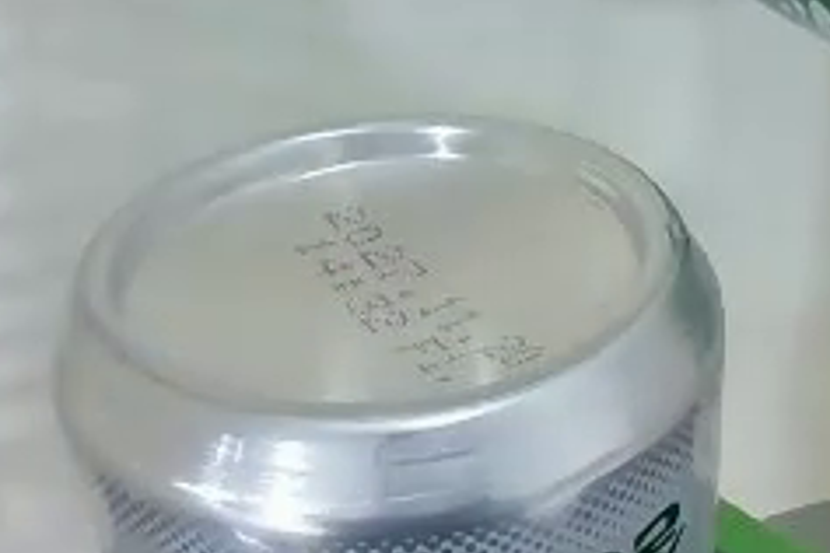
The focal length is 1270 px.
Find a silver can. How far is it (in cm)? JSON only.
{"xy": [393, 379], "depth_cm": 8.9}
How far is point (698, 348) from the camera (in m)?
0.097
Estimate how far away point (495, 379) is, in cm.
8.8
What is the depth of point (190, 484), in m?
0.089
